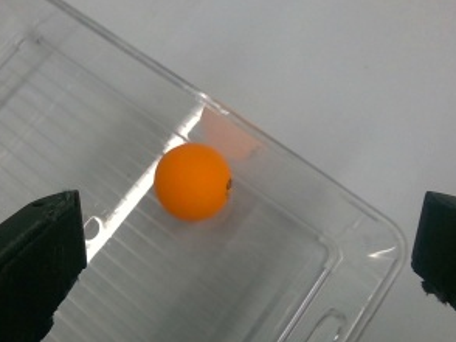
<question>Quick one: is the orange ball under 9 centimetres wide? Reply YES or NO.</question>
<answer>YES.</answer>
